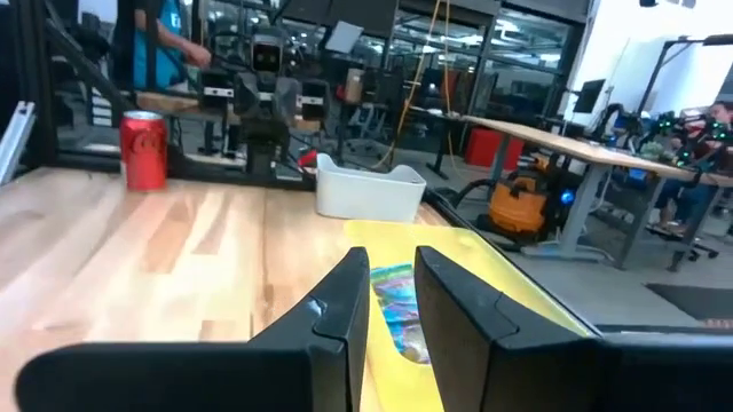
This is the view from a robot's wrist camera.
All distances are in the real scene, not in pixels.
Determine the distance from the point at <514, 250> to the point at <534, 307>. Roughly is fine.

265 cm

Determine the distance from the point at <469, 169> to the point at <683, 203>. Roughly is fine.

236 cm

Determine the distance from the point at <439, 247> to the point at <433, 77>. Roughly is fine.

468 cm

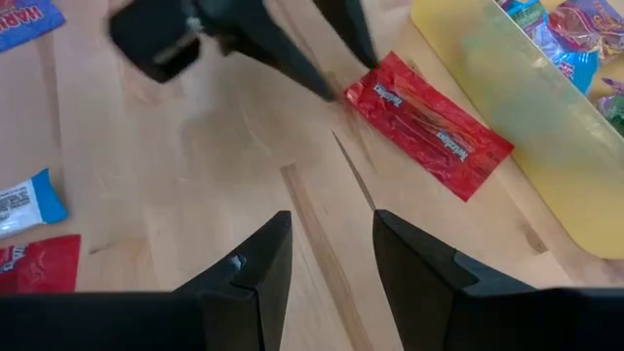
Determine the distance from the point at <551, 120> to the point at <591, 36>. Roughly is fine.

13 cm

Determine the distance from the point at <324, 298> to the point at <578, 58>. Roughly is fine.

25 cm

Determine the distance from the point at <375, 127> to the point at <38, 309>. Roughly is fine.

21 cm

